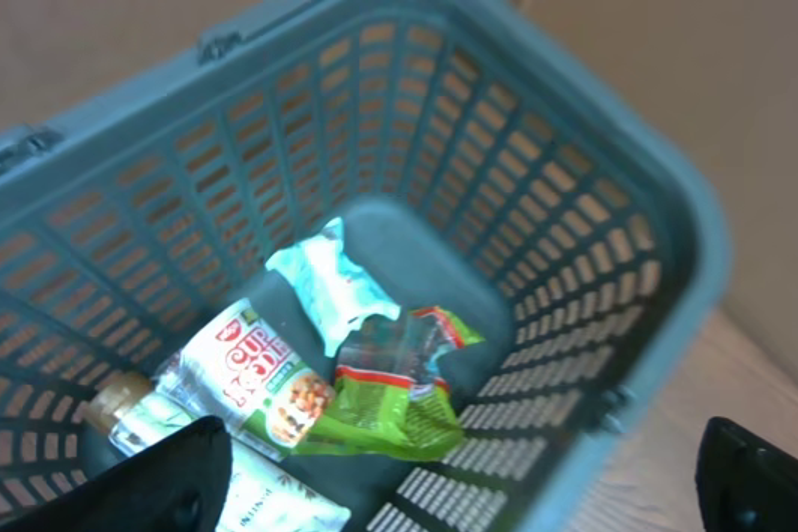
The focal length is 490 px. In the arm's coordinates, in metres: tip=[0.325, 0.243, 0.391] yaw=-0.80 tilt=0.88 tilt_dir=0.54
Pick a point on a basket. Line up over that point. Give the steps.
Basket: at (99, 196)
Spot straight below the gripper: (342, 466)
Offset right in the picture ≈ -0.150 m
Offset up in the picture ≈ 0.129 m
Picture right, in the arm's axes = (cos(yaw), sin(yaw)) = (cos(-0.80), sin(-0.80)) = (0.697, -0.717)
Picture up, in the arm's axes = (-sin(yaw), cos(yaw)) = (0.717, 0.697)
Move = offset right × picture right + offset up × picture up = -0.150 × (0.697, -0.717) + 0.129 × (0.717, 0.697) = (-0.012, 0.197) m
New position = tip + move = (0.325, 0.243) + (-0.012, 0.197) = (0.313, 0.440) m
Length of the move = √((-0.012)² + 0.197²) = 0.197 m
Lined up before moving (within 0.02 m)? 0.197 ≥ 0.02, so no
